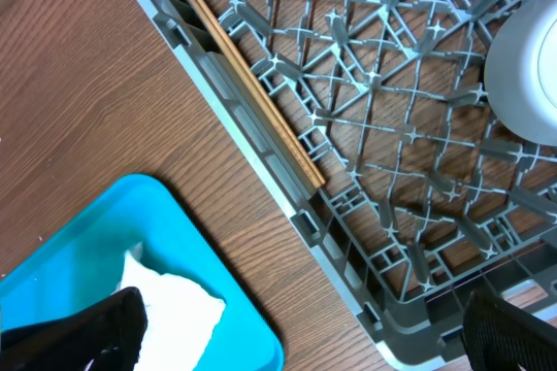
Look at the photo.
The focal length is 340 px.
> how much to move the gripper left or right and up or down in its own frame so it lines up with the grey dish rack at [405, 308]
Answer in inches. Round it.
4 inches right / 7 inches down.
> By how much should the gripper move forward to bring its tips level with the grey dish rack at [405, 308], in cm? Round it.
18 centimetres.
